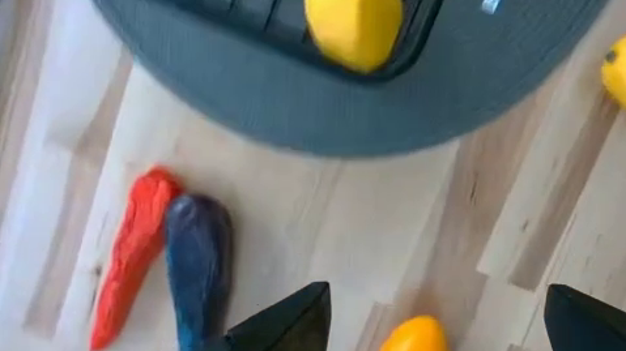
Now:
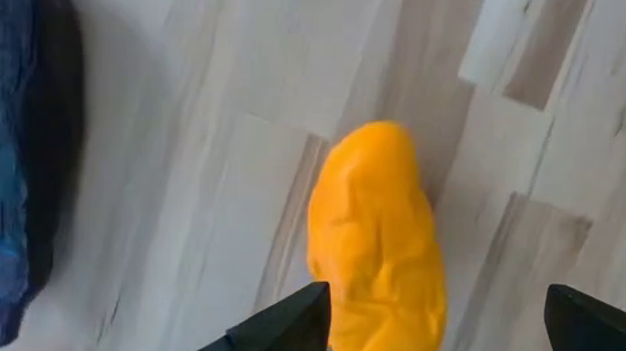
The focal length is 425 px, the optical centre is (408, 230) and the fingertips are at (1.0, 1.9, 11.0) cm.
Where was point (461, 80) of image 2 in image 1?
[478, 272]
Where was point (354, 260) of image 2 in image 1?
out of view
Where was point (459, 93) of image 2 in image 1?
[477, 280]
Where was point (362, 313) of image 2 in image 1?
out of view
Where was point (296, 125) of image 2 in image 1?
[366, 296]
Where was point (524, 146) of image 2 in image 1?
[520, 314]
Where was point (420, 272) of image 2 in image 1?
out of view
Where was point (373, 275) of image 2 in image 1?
out of view
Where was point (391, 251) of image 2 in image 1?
out of view
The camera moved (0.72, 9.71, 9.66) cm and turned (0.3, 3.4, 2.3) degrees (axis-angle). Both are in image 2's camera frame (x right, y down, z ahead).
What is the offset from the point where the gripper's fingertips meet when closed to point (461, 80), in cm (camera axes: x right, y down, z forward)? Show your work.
Same point in image 1: (478, 272)
Lens distortion: small
Without the rotation = (478, 272) rotated by (-0.3, -3.4, -2.3) degrees = (454, 272)
Parallax in y = 272 − 80 = 192 px
Pixels from centre = 272 − 230 = 42 px
Depth = (focal length × move down − pixels from centre × move ahead) / parallax = (425 × 9.71 − 42 × 9.66) / 192 = (4126.75 − 405.72) / 192 = 3721.03 / 192 = 19.4 cm
Right of the camera = (x − centre x) × depth / focal length = (461 − 408) × 19.4 / 425 = 2.4 cm
Down from the camera = (y − centre y) × depth / focal length = (80 − 230) × 19.4 / 425 = -6.8 cm
Offset = (right, down, depth) − fingertips = (2.4, -6.8, 19.4) − (1.0, 1.9, 11.0) = (1.4, -8.7, 8.4) cm
Between the fingers? no
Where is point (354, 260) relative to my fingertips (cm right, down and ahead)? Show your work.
Same point in image 1: out of view, so can't triangulate
Depth ≈ 15.6 cm
Right of the camera = (x − centre x) × depth / focal length = (354 − 408) × 15.6 / 425 = -2.0 cm
Down from the camera = (y − centre y) × depth / focal length = (260 − 230) × 15.6 / 425 = 1.1 cm
Offset = (right, down, depth) − fingertips = (-2.0, 1.1, 15.6) − (1.0, 1.9, 11.0) = (-3.0, -0.8, 4.6) cm
Between the fingers? no
